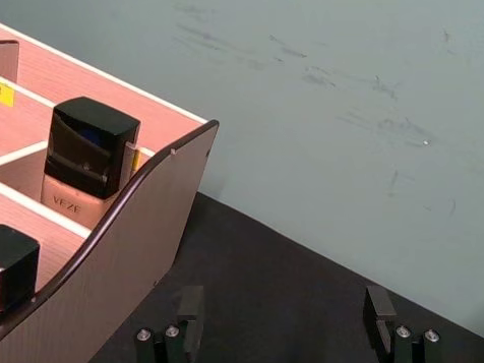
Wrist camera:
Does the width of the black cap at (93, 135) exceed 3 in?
no
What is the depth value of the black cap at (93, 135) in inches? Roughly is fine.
8 in
